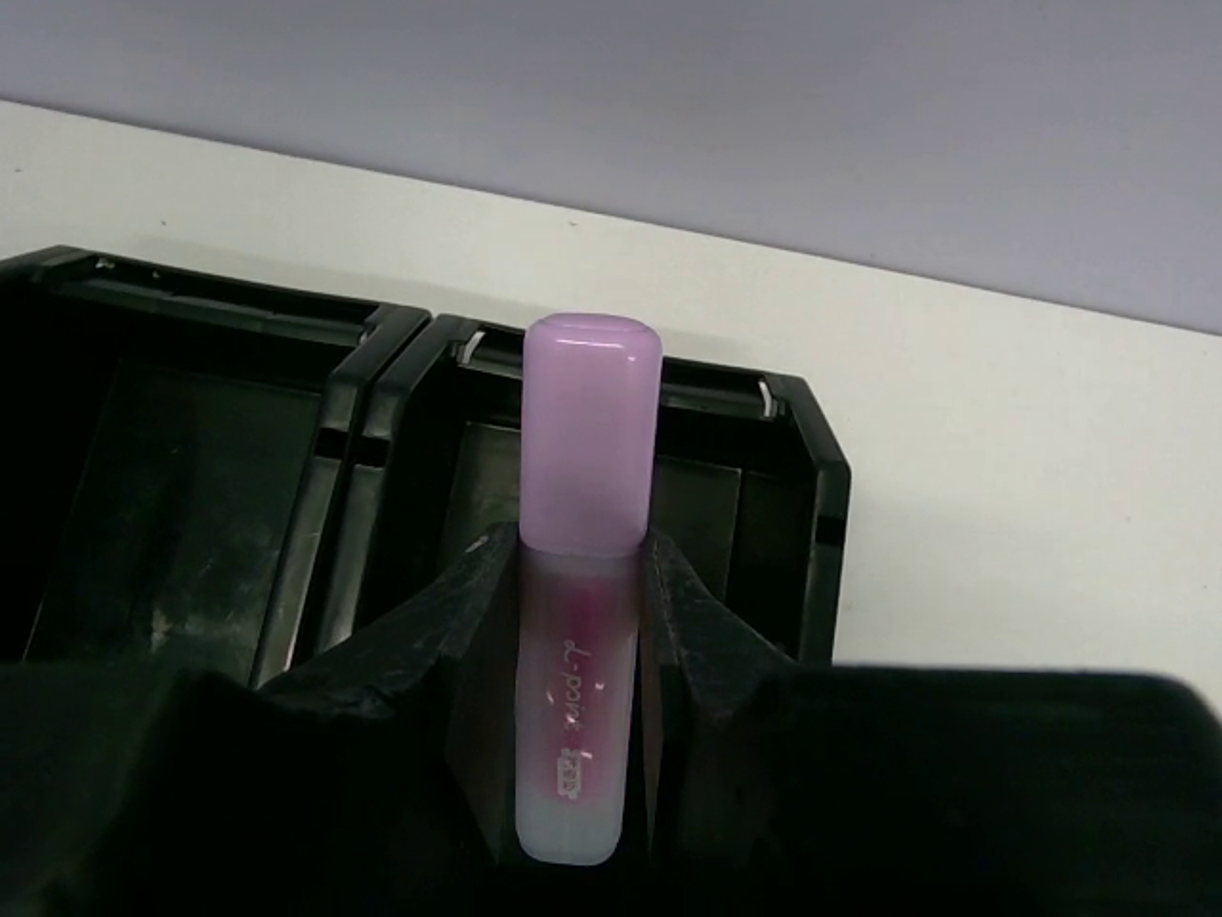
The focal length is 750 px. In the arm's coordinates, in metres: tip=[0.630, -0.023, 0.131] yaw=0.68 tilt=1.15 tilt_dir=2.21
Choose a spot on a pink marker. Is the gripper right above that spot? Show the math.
Pink marker: pixel (592, 367)
Going straight down, the gripper lands at: (580, 549)
Offset right in the picture ≈ 0.001 m
Offset up in the picture ≈ 0.028 m
Picture right, in the arm's axes = (cos(yaw), sin(yaw)) = (cos(0.68), sin(0.68)) = (0.778, 0.629)
Picture up, in the arm's axes = (-sin(yaw), cos(yaw)) = (-0.629, 0.778)
Move = offset right · picture right + offset up · picture up = 0.001 · (0.778, 0.629) + 0.028 · (-0.629, 0.778) = (-0.017, 0.022) m
Target = tip + move = (0.630, -0.023) + (-0.017, 0.022) = (0.613, -0.001) m
Length of the move = √((-0.017)² + 0.022²) = 0.028 m
Lined up (within 0.02 m)? 0.028 ≥ 0.02, so no
